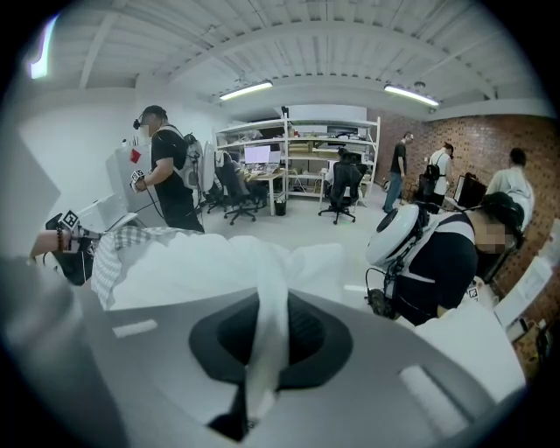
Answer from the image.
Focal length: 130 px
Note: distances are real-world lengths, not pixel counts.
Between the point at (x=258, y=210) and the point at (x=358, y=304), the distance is 1.97 m.
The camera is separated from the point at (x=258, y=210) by 2.31 m.
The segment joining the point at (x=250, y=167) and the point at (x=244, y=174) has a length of 0.71 m.
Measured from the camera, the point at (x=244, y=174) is 1.79 m away.
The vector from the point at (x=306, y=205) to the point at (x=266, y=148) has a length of 1.30 m.
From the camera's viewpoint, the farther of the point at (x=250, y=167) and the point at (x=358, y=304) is the point at (x=250, y=167).
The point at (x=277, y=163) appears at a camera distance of 2.14 m.
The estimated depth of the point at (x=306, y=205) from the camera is 2.41 m.
